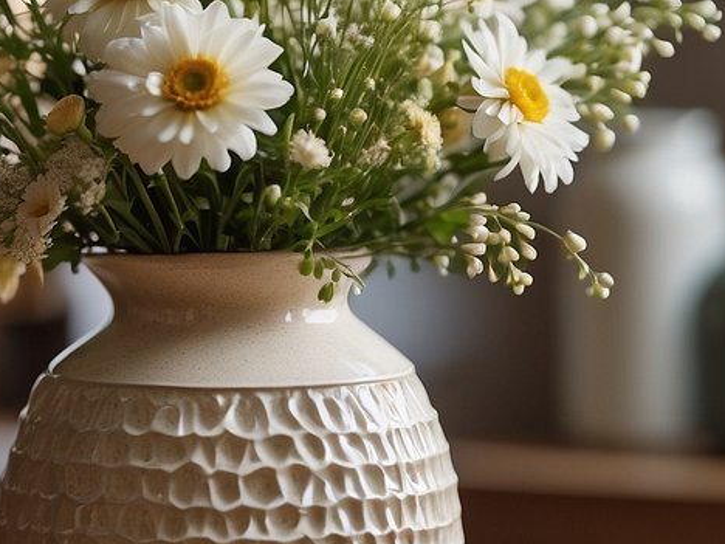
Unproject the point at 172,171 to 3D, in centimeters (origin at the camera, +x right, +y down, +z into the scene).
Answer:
(-9, -5, 102)

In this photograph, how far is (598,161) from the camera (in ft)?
8.54

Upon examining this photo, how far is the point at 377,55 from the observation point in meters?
1.02

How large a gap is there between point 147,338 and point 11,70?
0.48ft

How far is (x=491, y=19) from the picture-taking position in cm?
117

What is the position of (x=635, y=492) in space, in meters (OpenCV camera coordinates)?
(0.29, 0.23, 2.29)

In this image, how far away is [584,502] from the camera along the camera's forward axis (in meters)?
2.33

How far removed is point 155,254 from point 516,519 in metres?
1.41

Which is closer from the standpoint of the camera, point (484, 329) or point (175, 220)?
point (175, 220)

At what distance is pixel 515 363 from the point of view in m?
3.17

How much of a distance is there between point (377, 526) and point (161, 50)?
0.24 m

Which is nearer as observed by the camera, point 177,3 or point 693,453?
point 177,3

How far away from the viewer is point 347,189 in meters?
1.03

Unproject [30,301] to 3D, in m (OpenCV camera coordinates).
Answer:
(-0.47, 0.04, 3.04)

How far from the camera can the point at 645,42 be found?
111 centimetres

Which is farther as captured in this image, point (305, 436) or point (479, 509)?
point (479, 509)

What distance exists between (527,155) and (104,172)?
19cm

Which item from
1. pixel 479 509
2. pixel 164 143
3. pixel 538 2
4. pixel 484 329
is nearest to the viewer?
pixel 164 143

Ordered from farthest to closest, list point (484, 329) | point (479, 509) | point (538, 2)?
point (484, 329), point (479, 509), point (538, 2)

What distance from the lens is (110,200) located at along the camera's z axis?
101 cm

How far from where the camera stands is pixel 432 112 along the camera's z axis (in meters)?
1.05

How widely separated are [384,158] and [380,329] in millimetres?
1986

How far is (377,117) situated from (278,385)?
0.45ft
